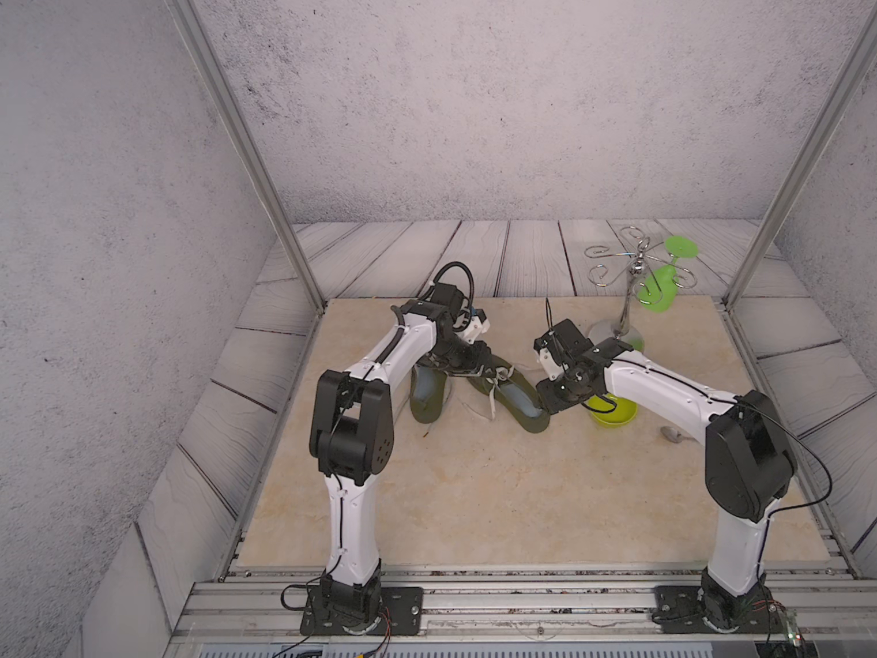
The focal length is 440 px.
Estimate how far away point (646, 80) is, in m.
0.841
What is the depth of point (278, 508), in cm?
86.9
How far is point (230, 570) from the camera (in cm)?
81.4
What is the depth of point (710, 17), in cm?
76.8
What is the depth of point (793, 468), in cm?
52.2
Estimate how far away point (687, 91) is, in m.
0.855
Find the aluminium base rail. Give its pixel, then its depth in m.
(508, 605), 0.759 m
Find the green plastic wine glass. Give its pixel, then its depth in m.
(662, 294), 1.020 m
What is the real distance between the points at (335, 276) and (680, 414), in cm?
98.5
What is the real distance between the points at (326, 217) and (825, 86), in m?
1.098
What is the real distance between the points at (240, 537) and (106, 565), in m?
0.262
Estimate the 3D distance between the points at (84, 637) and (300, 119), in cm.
90.5
